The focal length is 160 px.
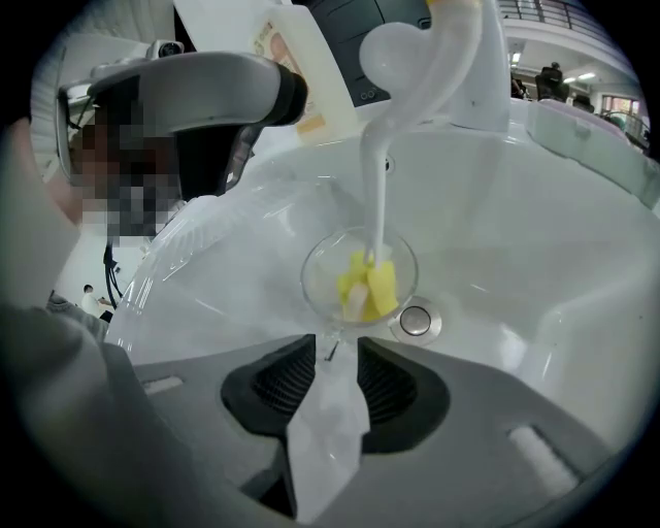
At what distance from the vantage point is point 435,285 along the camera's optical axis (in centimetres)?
15.7

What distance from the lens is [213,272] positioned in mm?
202

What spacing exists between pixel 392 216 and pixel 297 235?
0.426 feet

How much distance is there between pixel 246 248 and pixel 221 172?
14.8 cm

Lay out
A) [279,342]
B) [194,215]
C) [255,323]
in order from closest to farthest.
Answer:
1. [279,342]
2. [255,323]
3. [194,215]

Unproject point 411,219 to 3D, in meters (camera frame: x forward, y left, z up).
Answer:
(0.161, -0.088, 0.046)

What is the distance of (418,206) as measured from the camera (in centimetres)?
14.9

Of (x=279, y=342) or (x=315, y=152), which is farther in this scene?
(x=315, y=152)

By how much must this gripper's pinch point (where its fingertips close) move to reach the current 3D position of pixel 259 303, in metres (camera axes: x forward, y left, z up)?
(0.086, 0.092, -0.005)

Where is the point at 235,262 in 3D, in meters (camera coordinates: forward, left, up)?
(0.208, 0.145, -0.003)

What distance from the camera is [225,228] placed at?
22.9 centimetres

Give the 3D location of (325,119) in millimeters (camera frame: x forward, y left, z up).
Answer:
(171, 12, 195)

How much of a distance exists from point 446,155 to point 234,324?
300 millimetres

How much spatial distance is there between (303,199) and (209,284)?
19.4 centimetres

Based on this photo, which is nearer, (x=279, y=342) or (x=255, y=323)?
(x=279, y=342)

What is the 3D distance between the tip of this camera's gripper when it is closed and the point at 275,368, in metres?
0.049

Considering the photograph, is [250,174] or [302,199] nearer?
[302,199]

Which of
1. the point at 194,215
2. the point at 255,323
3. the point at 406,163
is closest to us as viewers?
the point at 406,163

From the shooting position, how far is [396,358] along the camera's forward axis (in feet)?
0.235

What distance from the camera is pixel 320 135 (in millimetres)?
198

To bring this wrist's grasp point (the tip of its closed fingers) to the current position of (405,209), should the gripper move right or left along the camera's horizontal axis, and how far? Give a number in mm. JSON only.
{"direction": "right", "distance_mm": 88}

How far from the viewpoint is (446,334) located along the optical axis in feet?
0.459

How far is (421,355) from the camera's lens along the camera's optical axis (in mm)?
71

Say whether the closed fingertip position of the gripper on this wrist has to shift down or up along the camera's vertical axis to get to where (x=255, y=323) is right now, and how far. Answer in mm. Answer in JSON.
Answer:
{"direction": "down", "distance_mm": 29}

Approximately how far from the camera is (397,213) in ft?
0.563

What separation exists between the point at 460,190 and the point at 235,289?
28.3 centimetres

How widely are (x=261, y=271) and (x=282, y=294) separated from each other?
0.148 feet
